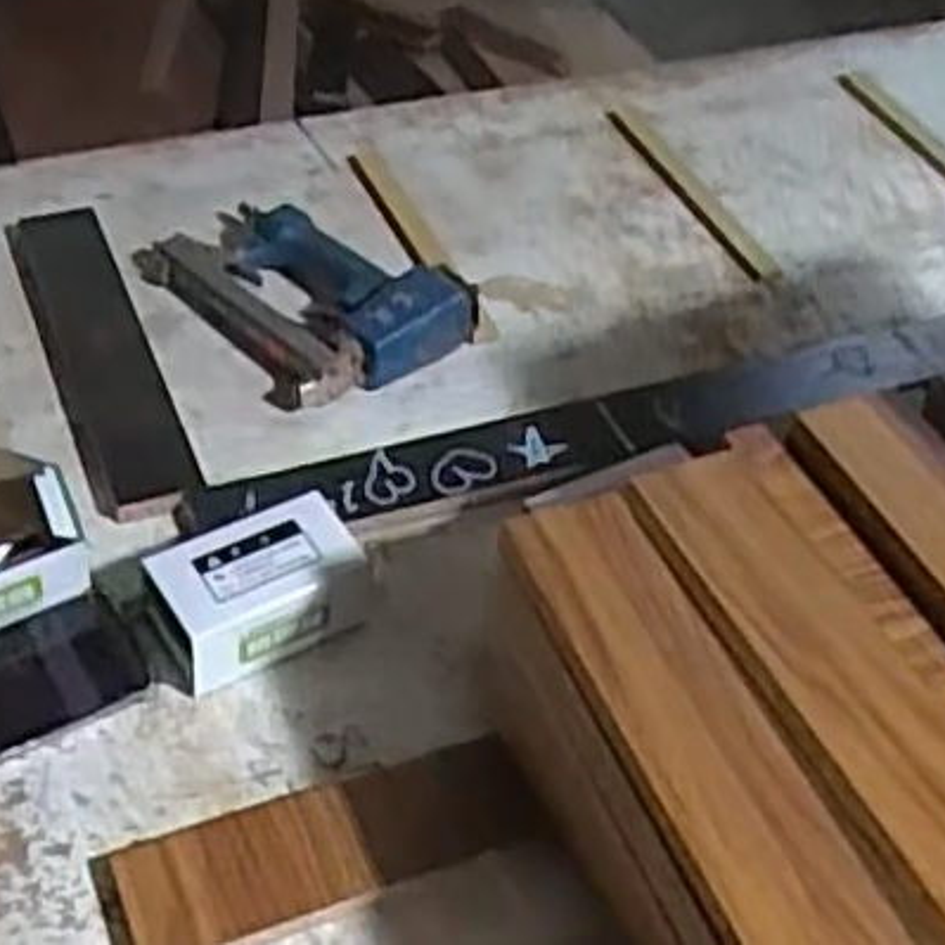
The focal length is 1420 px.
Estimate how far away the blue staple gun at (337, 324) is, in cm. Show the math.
Edges: (141, 249), (430, 365)
Physical size ≈ 21.1 cm
Size in the image = √((430 - 141)² + (365 - 249)²) = 311 px
Distance = focal length · physical size / size in the image = 1420 · 21.1 / 311 = 96.3 cm
